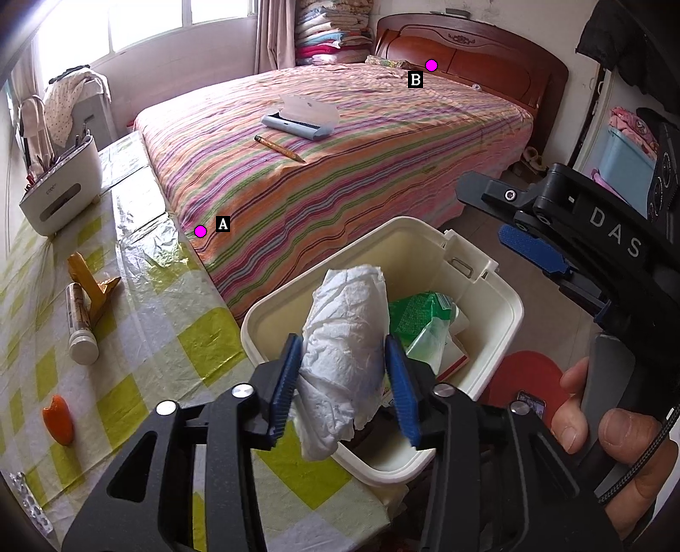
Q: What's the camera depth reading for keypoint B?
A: Keypoint B is at a depth of 1461 mm.
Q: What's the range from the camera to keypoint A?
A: Keypoint A sits 303 mm from the camera.
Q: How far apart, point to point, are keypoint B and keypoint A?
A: Keypoint A lies at a distance from keypoint B of about 2185 mm.
